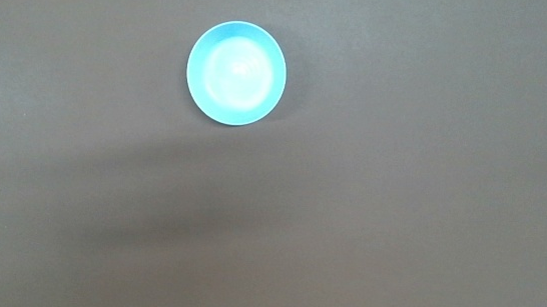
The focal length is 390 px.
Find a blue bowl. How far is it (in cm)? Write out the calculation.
Position in the image: (237, 74)
Edge pixels: (236, 21), (236, 125)
Apparent size = 125 - 21 = 104 px
Actual size ≈ 12.4 cm
Distance = focal length × actual size / apparent size = 390 × 12.4 / 104 = 46.5 cm
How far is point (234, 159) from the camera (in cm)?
54.2
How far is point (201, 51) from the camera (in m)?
0.480
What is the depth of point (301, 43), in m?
0.494
